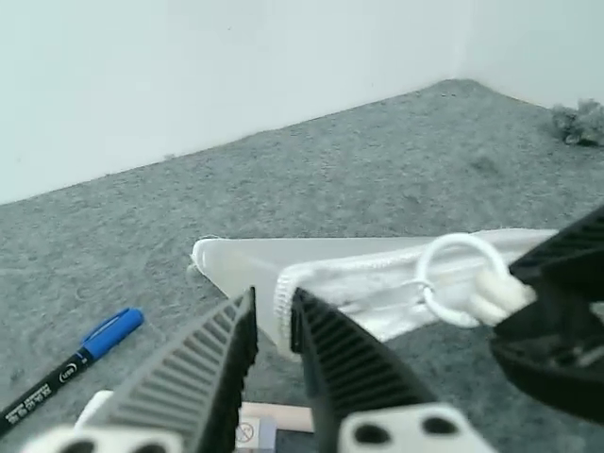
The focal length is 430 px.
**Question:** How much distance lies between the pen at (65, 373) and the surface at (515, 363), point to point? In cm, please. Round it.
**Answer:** 27 cm

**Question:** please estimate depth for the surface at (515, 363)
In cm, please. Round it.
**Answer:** 10 cm

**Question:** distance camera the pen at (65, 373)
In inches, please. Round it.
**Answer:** 11 in

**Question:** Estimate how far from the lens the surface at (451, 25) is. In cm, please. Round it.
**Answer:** 67 cm

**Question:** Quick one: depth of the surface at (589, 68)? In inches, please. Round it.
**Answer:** 23 in

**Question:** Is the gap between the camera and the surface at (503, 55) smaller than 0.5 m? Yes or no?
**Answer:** no

